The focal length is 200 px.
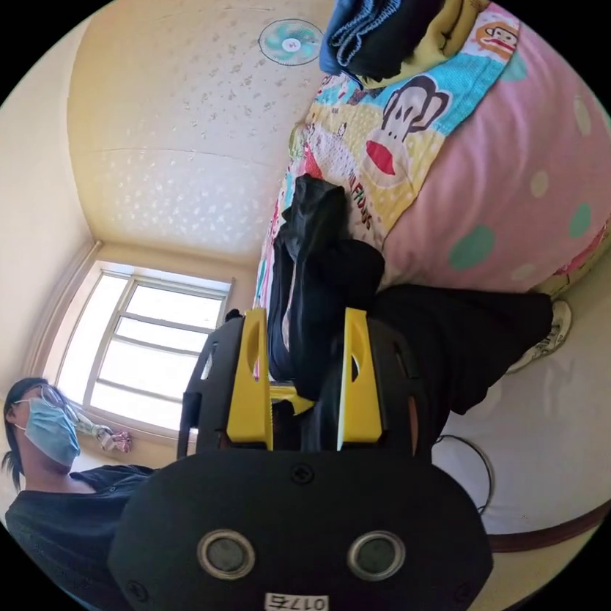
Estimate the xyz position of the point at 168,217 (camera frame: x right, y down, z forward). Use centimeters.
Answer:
(-137.5, -90.2, 169.8)

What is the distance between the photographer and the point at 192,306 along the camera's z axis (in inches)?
81.43

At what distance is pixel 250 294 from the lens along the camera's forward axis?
7.055ft

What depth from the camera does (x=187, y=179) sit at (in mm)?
1415

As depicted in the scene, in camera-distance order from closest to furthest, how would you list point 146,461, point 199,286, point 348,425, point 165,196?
point 348,425 → point 146,461 → point 165,196 → point 199,286

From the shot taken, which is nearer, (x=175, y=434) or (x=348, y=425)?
(x=348, y=425)

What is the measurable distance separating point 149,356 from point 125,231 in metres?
1.466

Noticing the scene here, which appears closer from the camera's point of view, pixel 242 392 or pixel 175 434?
pixel 242 392

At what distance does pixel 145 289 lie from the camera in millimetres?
1965

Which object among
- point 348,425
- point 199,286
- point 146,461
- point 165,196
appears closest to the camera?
point 348,425

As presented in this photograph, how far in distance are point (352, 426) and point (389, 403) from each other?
0.017m

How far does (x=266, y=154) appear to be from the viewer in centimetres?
129.8

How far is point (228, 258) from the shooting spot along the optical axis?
7.178 feet

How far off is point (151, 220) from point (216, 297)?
1.136 m

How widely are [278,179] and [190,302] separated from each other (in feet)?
5.170

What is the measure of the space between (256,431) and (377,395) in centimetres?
4.5

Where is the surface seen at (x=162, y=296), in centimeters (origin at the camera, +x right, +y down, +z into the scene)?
(-163.3, -12.1, 199.9)

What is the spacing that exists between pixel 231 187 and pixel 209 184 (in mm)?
204

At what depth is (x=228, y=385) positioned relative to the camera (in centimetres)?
7.1

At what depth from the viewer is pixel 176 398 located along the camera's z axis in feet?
5.018

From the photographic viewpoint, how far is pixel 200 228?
1.833 metres

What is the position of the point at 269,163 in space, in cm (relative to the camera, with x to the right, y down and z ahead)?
(-26.9, -110.6, 136.1)

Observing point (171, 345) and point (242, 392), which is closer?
point (242, 392)
